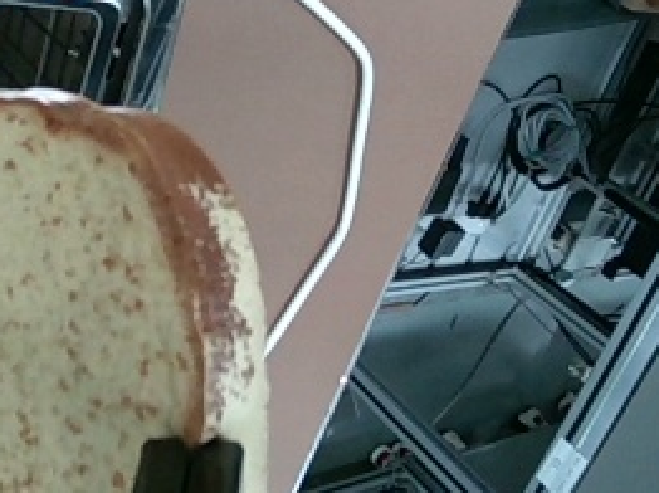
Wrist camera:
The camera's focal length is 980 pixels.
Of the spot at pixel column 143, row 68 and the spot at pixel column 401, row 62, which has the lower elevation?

The spot at pixel column 401, row 62.

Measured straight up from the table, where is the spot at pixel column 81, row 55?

17.4 cm.

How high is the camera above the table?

42.1 cm.

